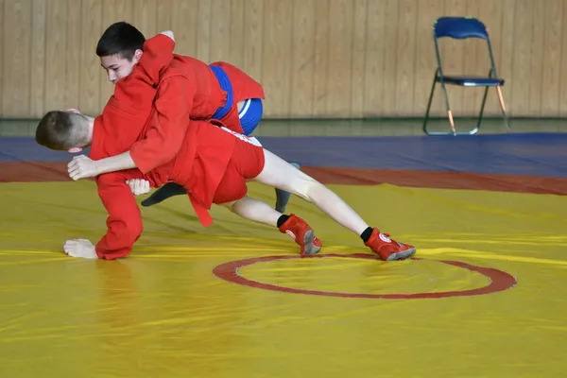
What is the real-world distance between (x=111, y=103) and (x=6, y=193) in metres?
2.33

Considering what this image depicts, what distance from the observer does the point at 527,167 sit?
1077 cm

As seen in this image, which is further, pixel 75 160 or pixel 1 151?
pixel 1 151

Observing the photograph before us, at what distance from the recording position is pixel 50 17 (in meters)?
14.9

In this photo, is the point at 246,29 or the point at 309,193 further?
the point at 246,29

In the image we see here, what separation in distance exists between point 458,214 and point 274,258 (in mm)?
1808

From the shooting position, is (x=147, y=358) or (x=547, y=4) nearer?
(x=147, y=358)

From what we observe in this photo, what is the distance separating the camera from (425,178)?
9.70m

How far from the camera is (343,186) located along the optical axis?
29.2 ft

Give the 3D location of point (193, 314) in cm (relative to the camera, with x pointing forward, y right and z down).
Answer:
(459, -23, 32)

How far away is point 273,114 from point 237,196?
10.0 meters

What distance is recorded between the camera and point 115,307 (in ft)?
15.4

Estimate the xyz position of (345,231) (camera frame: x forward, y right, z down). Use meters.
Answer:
(6.93, 0.24, 0.17)

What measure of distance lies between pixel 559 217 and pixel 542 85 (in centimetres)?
1014

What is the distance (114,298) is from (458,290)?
100cm

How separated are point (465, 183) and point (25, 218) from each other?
290cm

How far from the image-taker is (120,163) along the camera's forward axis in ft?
18.9

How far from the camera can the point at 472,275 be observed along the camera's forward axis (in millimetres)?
5525

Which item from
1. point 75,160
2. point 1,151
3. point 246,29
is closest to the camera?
point 75,160

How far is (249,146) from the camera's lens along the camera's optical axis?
6.13 meters

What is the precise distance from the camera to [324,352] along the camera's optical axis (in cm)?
403

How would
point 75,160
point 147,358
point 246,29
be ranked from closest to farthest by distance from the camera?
1. point 147,358
2. point 75,160
3. point 246,29

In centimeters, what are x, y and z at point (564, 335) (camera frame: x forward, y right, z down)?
(434, 68, 35)
